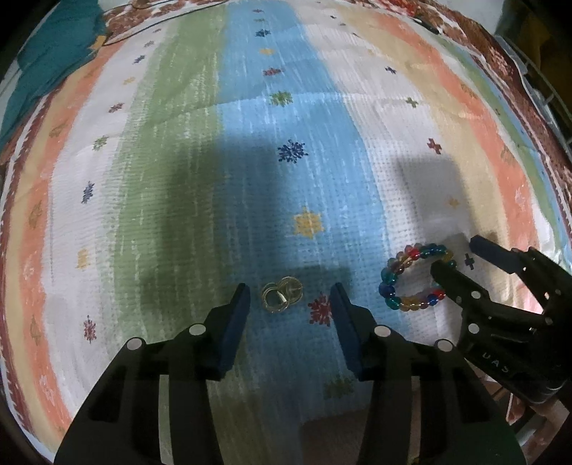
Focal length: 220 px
Looking through the camera, point [286, 105] is about 17cm away.
From the look of it, point [181, 349] is 6cm from the camera.
In this image, the depth of point [404, 200] is roughly 16cm.
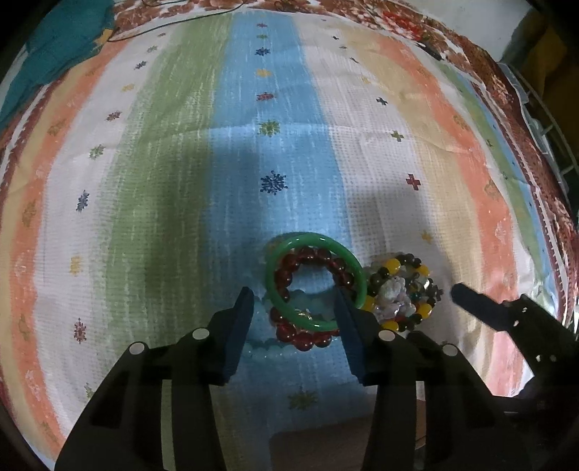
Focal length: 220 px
Looking through the camera, point [453, 334] is about 17cm away.
From the look of it, point [321, 91] is 22cm from the camera.
In this image, the depth of point [139, 212] is roughly 15cm.
